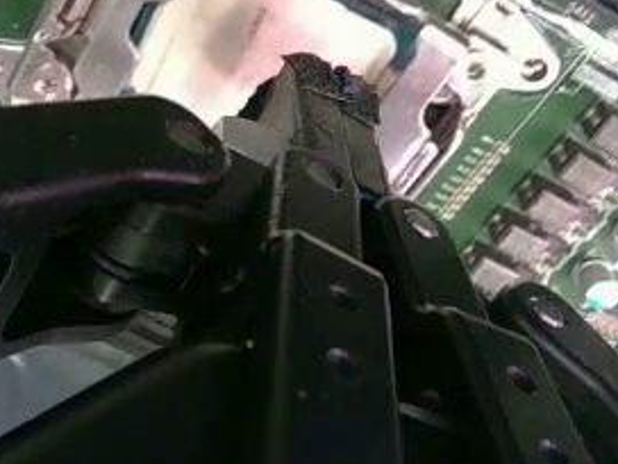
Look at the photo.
### Is point <289, 187> more in the foreground than point <216, 358>?
Nope.

### What depth does the camera see point <287, 353> at, in metres? A rough figure will do.
0.08 m.

### What's the depth to point <39, 444>, in metres? A rough figure will do.
0.07 m.

### Distance between point <287, 353> and point <289, 187> please
Give it in metres. A rough figure will do.
0.04 m.

### What's the range from the camera to point <437, 396>, in metres? A rough figure will do.
0.10 m.

### If I drew a straight line from point <216, 358> to point <610, 26>, how long would it be, in metres? A rough figure will do.
0.12 m.

### Please report the distance between the lens and point <610, 26>. Give it in metres. A rough figure will do.
0.17 m.

